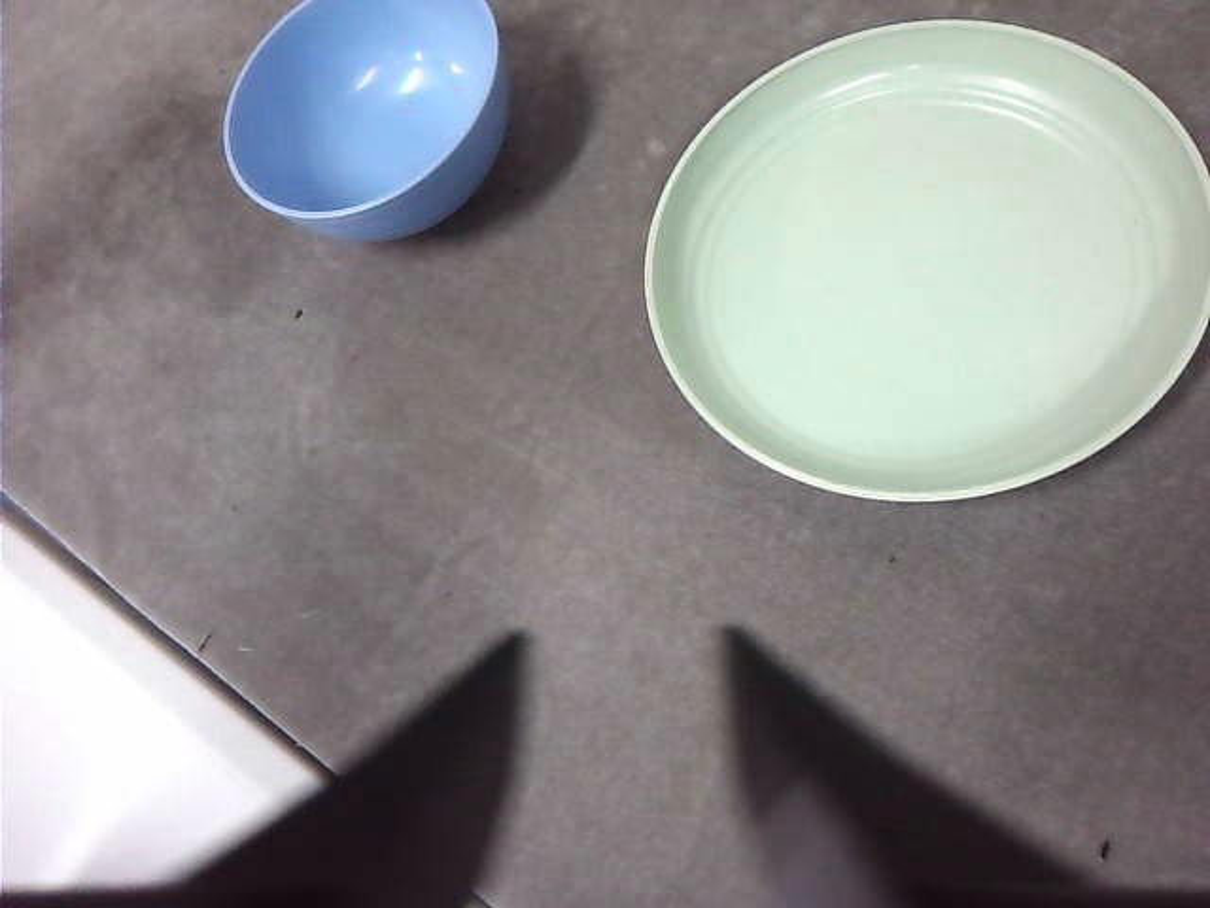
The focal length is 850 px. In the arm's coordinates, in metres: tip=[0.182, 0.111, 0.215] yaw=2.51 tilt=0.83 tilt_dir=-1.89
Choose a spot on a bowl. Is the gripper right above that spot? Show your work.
Bowl: at (367, 112)
Going straight down, the gripper lands at: (794, 754)
Gap right in the image ≈ -0.188 m
Gap up in the image ≈ 0.305 m
Image right, in the arm's axes = (cos(yaw), sin(yaw)) = (cos(2.51), sin(2.51)) = (-0.807, 0.590)
Image up, in the arm's axes = (-sin(yaw), cos(yaw)) = (-0.590, -0.807)
Move = gap right * image right + gap up * image up = -0.188 * (-0.807, 0.590) + 0.305 * (-0.590, -0.807) = (-0.028, -0.357) m
Goal = tip + move = (0.182, 0.111) + (-0.028, -0.357) = (0.154, -0.246) m
Length of the move = sqrt((-0.028)^2 + (-0.357)^2) = 0.358 m
Lined up (within 0.02 m)? 0.358 >= 0.02, so no
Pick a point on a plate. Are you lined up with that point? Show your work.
Plate: at (933, 254)
Going straight down, the gripper lands at: (794, 754)
Gap right in the image ≈ 0.067 m
Gap up in the image ≈ 0.183 m
Image right, in the arm's axes = (cos(yaw), sin(yaw)) = (cos(2.51), sin(2.51)) = (-0.807, 0.590)
Image up, in the arm's axes = (-sin(yaw), cos(yaw)) = (-0.590, -0.807)
Move = gap right * image right + gap up * image up = 0.067 * (-0.807, 0.590) + 0.183 * (-0.590, -0.807) = (-0.162, -0.108) m
Goal = tip + move = (0.182, 0.111) + (-0.162, -0.108) = (0.020, 0.003) m
Length of the move = sqrt((-0.162)^2 + (-0.108)^2) = 0.195 m
Lined up (within 0.02 m)? 0.195 >= 0.02, so no
